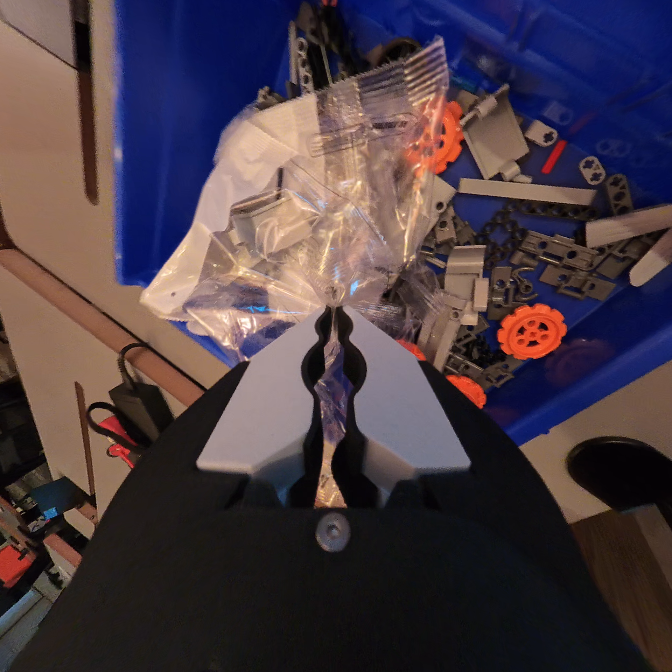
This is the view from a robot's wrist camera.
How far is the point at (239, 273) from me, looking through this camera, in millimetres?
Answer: 155
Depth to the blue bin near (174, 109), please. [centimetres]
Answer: 15.4
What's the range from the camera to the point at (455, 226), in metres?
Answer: 0.187
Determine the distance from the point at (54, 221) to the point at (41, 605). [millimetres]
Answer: 7054
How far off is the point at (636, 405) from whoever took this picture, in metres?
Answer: 0.199
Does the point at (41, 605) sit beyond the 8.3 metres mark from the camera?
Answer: no
